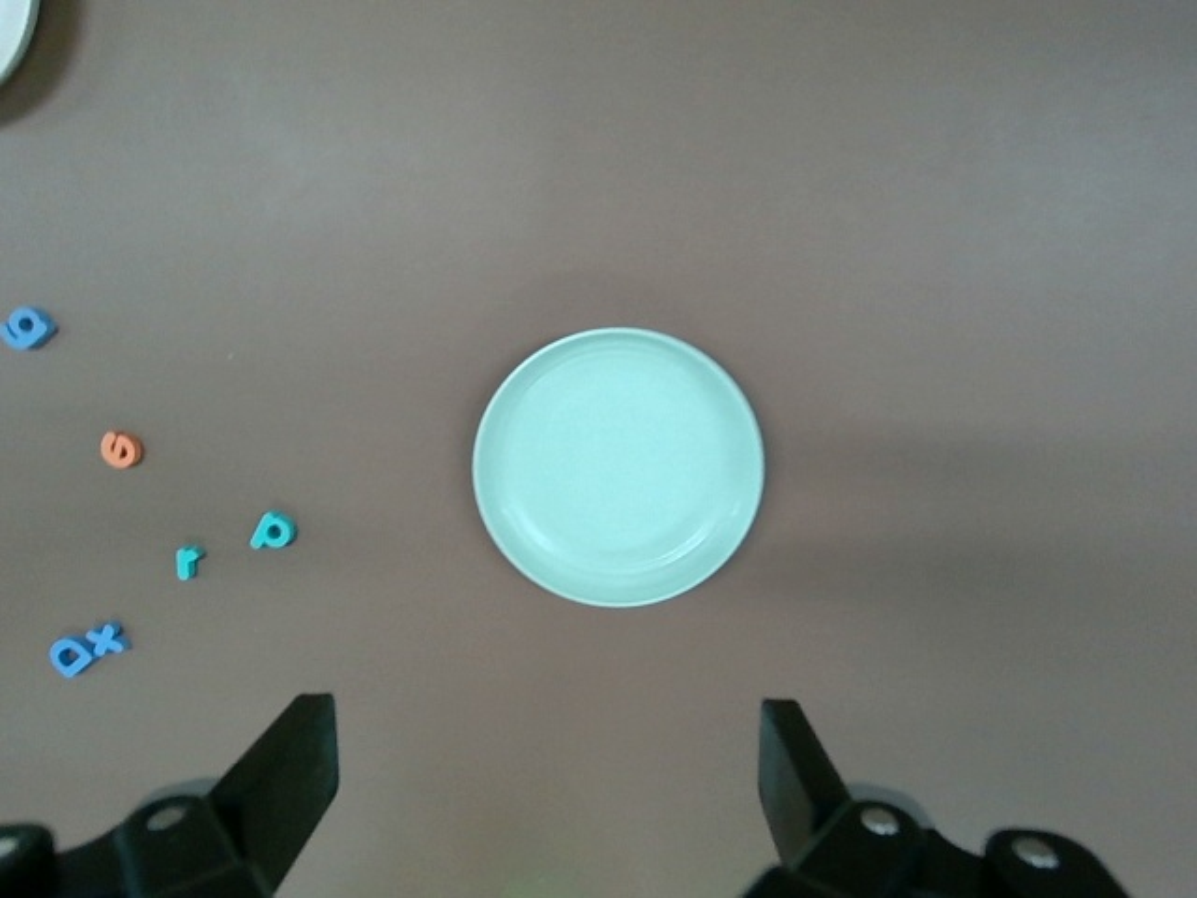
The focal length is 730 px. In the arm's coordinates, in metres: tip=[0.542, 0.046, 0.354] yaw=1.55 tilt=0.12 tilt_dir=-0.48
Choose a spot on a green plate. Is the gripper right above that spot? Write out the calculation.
Green plate: pixel (621, 453)
Going straight down, the gripper lands at: (608, 426)
Error right in the picture ~ 0.009 m
Error up in the picture ~ -0.020 m
Picture right, in the arm's axes = (cos(yaw), sin(yaw)) = (cos(1.55), sin(1.55)) = (0.021, 1.000)
Picture up, in the arm's axes = (-sin(yaw), cos(yaw)) = (-1.000, 0.021)
Move = error right * picture right + error up * picture up = 0.009 * (0.021, 1.000) + (-0.020) * (-1.000, 0.021) = (0.020, 0.009) m
Target = tip + move = (0.542, 0.046) + (0.020, 0.009) = (0.562, 0.055) m
Length of the move = sqrt(0.020**2 + 0.009**2) = 0.022 m
Lined up (within 0.02 m)? 0.022 >= 0.02, so no
